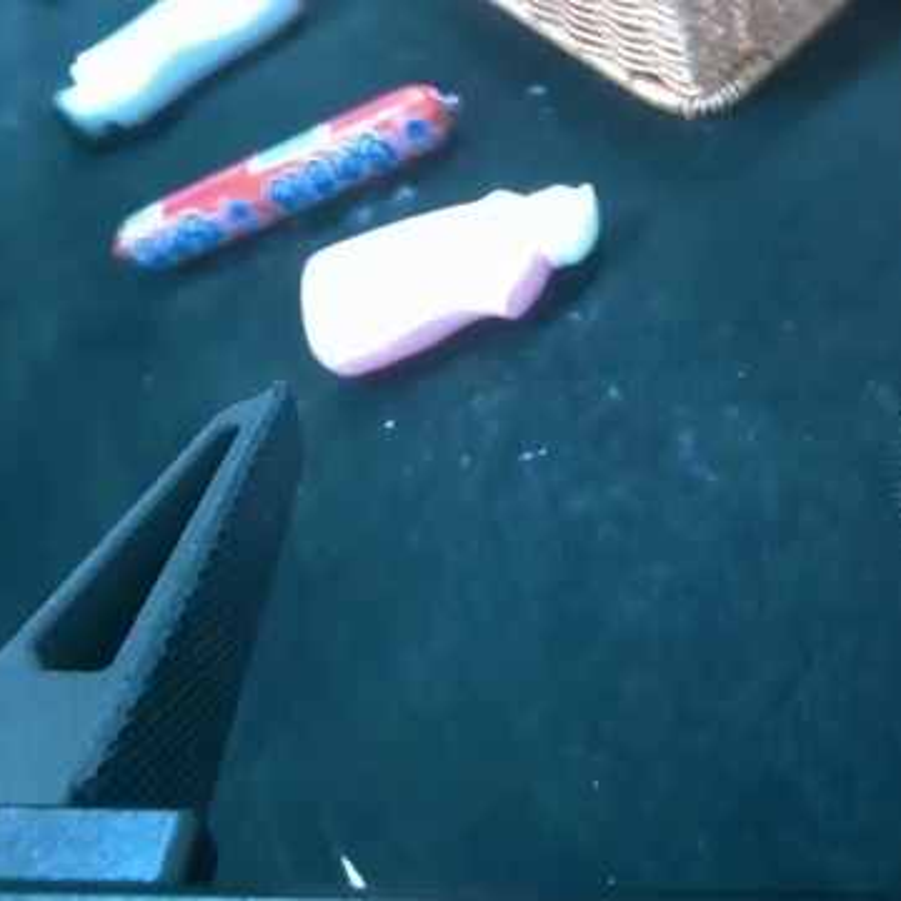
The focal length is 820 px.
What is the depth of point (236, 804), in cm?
27.3
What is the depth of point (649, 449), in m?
0.274
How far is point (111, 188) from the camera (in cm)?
43.8
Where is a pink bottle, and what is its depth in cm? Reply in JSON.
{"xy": [426, 271], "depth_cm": 30.6}
